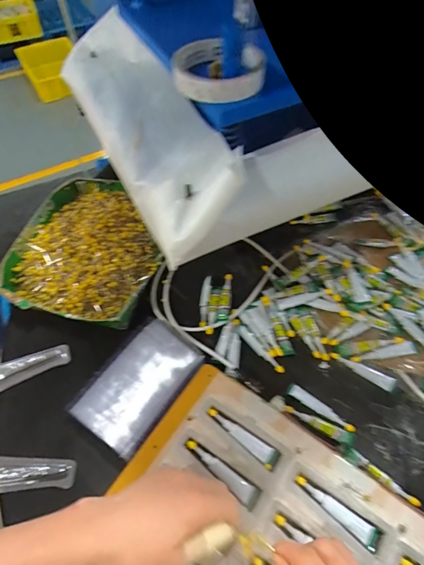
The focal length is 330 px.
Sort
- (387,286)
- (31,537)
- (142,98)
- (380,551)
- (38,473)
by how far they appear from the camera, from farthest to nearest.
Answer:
(387,286) > (142,98) > (38,473) > (380,551) > (31,537)

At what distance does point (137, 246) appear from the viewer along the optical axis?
51.1 cm

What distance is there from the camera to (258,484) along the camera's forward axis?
0.338 m

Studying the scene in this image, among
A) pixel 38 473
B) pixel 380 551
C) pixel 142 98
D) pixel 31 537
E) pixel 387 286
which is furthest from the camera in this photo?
pixel 387 286

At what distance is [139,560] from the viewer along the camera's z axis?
24.0 centimetres

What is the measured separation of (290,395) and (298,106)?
33.3 centimetres

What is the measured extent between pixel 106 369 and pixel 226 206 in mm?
256

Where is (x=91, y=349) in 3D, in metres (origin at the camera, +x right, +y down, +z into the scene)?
(-0.165, 0.092, 0.446)

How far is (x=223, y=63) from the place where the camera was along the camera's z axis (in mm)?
306

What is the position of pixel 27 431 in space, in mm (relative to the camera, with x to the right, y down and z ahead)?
(-226, 182, 402)

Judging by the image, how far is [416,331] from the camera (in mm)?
445

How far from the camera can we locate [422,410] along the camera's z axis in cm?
40.8

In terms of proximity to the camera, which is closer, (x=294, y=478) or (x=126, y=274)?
(x=294, y=478)

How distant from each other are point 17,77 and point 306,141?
2.206 m

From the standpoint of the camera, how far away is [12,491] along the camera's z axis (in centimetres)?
36.6

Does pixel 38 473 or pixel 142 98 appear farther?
pixel 142 98

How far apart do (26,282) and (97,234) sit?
0.402 feet

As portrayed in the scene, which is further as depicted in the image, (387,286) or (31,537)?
(387,286)

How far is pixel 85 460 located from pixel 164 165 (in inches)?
13.82

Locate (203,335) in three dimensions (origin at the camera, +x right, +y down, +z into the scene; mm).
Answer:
(-12, 74, 457)

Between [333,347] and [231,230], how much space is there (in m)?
0.223

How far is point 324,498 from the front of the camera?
33.0 centimetres

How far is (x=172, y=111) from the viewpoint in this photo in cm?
40.4
